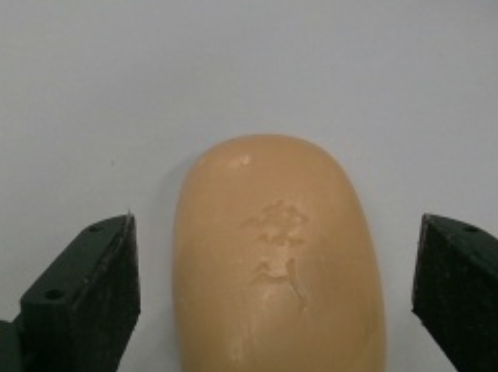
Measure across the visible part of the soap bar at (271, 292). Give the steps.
Physical span ≈ 5.6 cm
Edge pixels: (173, 298), (380, 286)
Span in the image = sqrt((380 - 173)^2 + (298 - 286)^2) = 207 px
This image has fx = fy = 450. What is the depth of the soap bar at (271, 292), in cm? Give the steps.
Distance from the camera = focal length * physical span / span in the image = 450 * 5.6 / 207 = 12.2 cm
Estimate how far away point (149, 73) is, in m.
0.178
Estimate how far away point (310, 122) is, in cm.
17.0
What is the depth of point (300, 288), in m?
0.115
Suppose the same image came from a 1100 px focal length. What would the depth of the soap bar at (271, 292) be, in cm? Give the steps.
Distance from the camera = focal length * physical span / span in the image = 1100 * 5.6 / 207 = 29.8 cm
